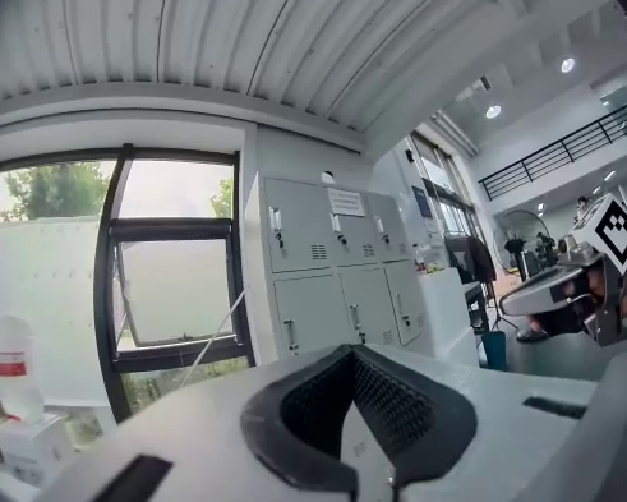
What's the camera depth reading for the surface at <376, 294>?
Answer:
0.90 metres.
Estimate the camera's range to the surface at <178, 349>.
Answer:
1.05 metres.
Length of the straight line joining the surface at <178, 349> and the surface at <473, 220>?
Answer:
6.32 metres.
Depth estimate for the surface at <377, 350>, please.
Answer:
0.10 metres.
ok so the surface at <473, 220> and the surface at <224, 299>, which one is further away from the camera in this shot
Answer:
The surface at <473, 220>.
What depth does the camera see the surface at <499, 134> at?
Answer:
3.92 metres.
